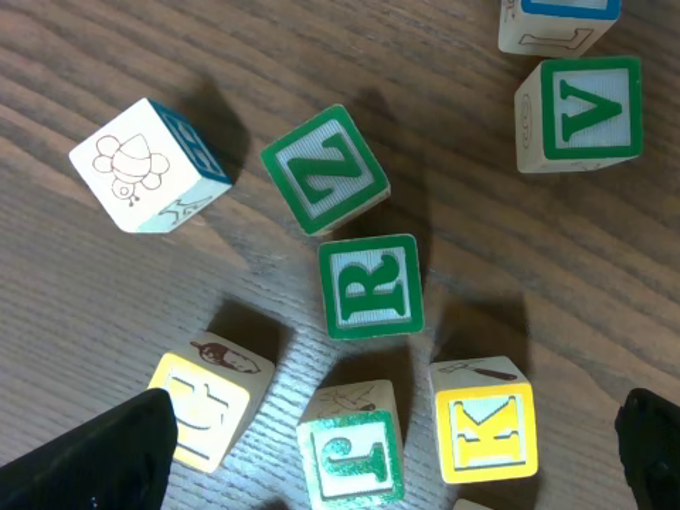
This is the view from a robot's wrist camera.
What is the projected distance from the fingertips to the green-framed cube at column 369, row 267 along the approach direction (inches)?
2.0
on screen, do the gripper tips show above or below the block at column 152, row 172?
below
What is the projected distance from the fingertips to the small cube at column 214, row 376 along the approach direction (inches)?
1.5
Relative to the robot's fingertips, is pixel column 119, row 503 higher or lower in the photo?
lower
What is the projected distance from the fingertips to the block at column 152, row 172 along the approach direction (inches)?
2.5
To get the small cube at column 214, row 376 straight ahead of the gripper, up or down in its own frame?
down
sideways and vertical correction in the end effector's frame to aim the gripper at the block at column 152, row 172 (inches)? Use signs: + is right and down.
-2.8, -1.4
